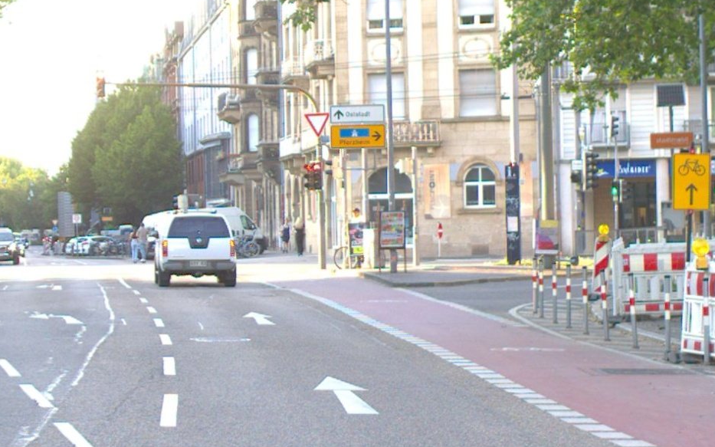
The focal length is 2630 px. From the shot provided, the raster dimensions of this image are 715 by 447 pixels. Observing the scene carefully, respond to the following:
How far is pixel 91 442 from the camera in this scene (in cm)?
1820

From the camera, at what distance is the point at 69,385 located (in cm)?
2434

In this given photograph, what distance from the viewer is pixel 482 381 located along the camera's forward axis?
25895mm

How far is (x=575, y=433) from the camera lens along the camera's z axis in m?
19.7

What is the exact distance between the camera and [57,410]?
21057mm

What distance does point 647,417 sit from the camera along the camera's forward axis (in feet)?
70.3

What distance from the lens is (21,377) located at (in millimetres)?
25745
